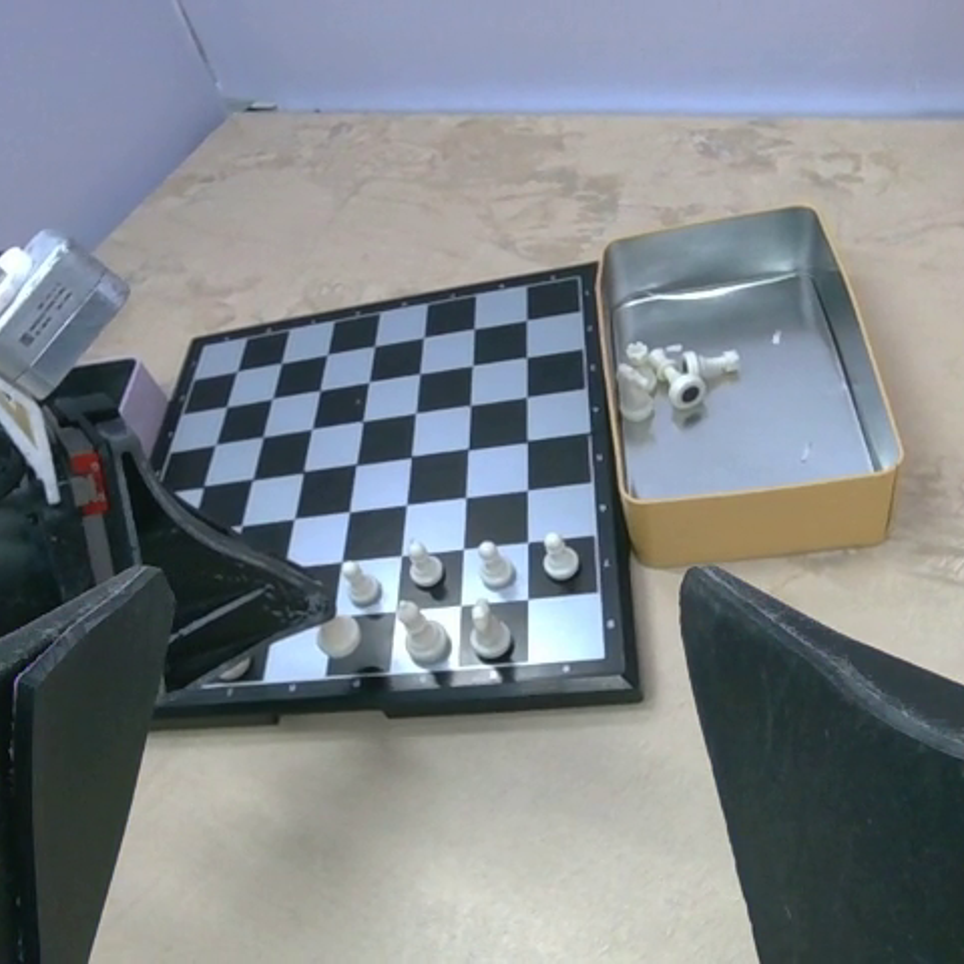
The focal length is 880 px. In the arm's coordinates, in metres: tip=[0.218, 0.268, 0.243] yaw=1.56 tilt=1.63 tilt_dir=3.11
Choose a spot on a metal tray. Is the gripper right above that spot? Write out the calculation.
Metal tray: at (719, 286)
Going straight down, the gripper lands at: (617, 948)
Error right in the image ≈ 0.110 m
Error up in the image ≈ 0.337 m
Image right, in the arm's axes = (cos(yaw), sin(yaw)) = (cos(1.56), sin(1.56)) = (0.011, 1.000)
Image up, in the arm's axes = (-sin(yaw), cos(yaw)) = (-1.000, 0.011)
Move = error right · image right + error up · image up = 0.110 · (0.011, 1.000) + 0.337 · (-1.000, 0.011) = (-0.336, 0.114) m
New position = tip + move = (0.218, 0.268) + (-0.336, 0.114) = (-0.118, 0.382) m
Length of the move = √((-0.336)² + 0.114²) = 0.355 m
Lined up (within 0.02 m)? 0.355 ≥ 0.02, so no
